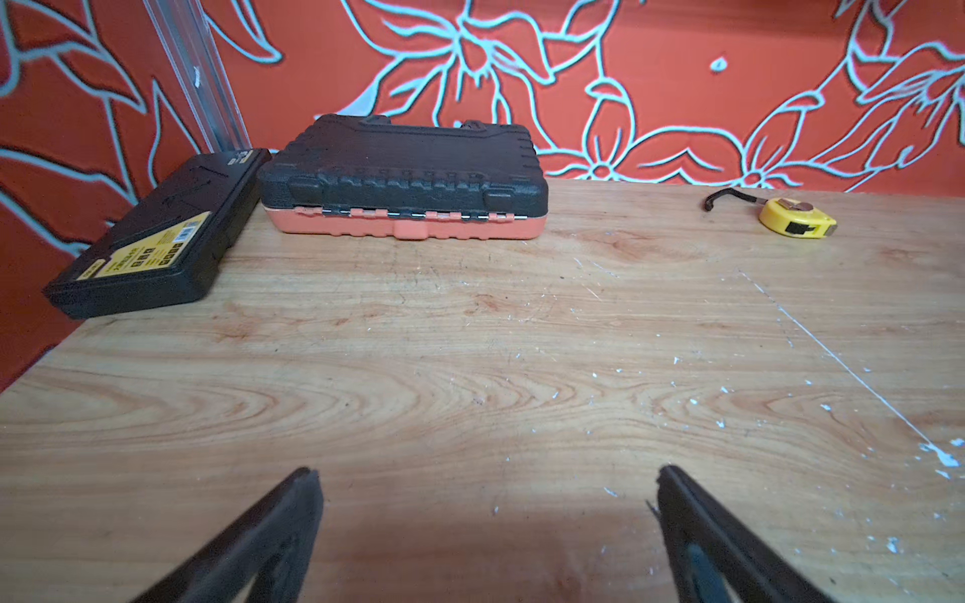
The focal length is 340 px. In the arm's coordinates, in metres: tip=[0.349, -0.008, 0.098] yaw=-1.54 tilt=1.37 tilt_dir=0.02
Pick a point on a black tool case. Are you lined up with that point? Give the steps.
Black tool case: pixel (149, 265)
Where the gripper would land if lowered straight down: (480, 577)
Offset right in the picture ≈ -0.246 m
Offset up in the picture ≈ 0.163 m
Picture right, in the arm's axes = (cos(yaw), sin(yaw)) = (cos(-1.54), sin(-1.54)) = (0.031, -1.000)
Picture up, in the arm's axes = (-sin(yaw), cos(yaw)) = (1.000, 0.031)
Move = offset right × picture right + offset up × picture up = -0.246 × (0.031, -1.000) + 0.163 × (1.000, 0.031) = (0.155, 0.251) m
New position = tip + move = (0.349, -0.008) + (0.155, 0.251) = (0.504, 0.243) m
Distance to move = √(0.155² + 0.251²) = 0.295 m
Lined up (within 0.02 m)? 0.295 ≥ 0.02, so no
